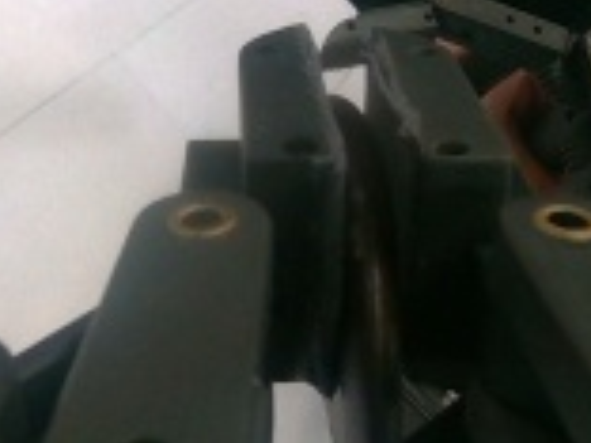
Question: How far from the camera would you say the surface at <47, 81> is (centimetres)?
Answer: 31.7

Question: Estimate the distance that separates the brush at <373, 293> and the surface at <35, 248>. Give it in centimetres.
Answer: 21.2

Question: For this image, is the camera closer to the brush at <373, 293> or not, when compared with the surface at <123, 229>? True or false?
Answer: true

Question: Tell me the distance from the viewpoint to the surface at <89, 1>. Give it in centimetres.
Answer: 35.9

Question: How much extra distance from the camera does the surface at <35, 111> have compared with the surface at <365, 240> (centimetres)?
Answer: 21.5

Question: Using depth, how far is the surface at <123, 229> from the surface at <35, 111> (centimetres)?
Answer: 5.5

